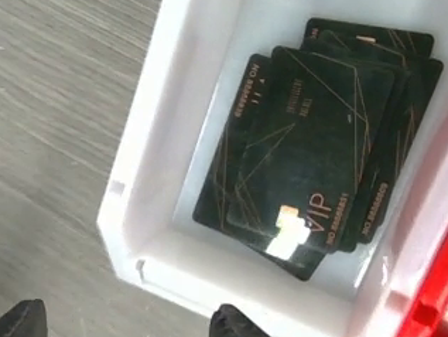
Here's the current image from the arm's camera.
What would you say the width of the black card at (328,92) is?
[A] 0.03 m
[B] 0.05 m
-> B
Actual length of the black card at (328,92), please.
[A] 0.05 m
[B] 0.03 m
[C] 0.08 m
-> C
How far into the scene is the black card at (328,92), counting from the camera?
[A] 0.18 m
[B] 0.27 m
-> B
